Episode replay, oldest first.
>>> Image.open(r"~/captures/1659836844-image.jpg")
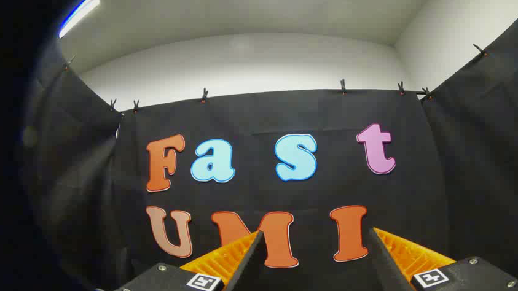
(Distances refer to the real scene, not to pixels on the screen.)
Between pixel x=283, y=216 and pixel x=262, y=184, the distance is 16.7 cm.
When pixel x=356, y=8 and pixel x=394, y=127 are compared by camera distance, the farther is pixel x=356, y=8.
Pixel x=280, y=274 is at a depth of 64.6 cm.
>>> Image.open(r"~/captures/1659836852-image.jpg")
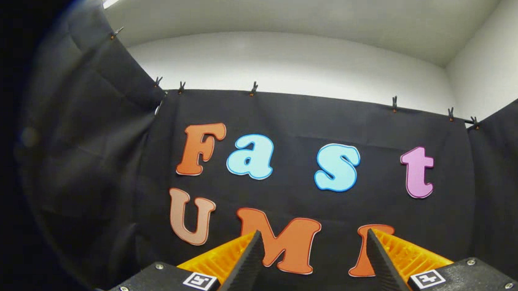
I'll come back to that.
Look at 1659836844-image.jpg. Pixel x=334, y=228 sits 67.5 cm from the camera.
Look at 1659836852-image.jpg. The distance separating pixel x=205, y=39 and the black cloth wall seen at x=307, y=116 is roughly 239.0 cm.
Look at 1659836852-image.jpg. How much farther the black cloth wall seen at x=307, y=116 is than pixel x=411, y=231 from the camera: 37.1 cm.
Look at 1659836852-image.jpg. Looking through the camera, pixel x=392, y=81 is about 173.5 cm away.
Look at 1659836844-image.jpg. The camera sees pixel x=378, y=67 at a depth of 193.5 cm.
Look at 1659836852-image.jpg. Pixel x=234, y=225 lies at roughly 77.0 cm from the camera.
